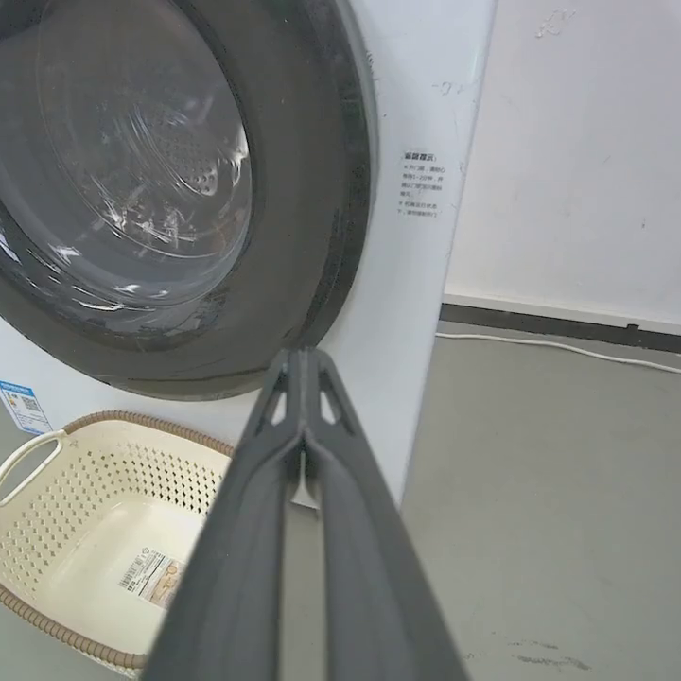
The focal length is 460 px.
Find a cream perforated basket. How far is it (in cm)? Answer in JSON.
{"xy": [78, 540], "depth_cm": 61.0}
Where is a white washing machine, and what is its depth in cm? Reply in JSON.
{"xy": [178, 162], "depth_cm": 42.2}
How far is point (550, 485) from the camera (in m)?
0.668
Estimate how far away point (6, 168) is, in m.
0.469
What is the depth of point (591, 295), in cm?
86.3
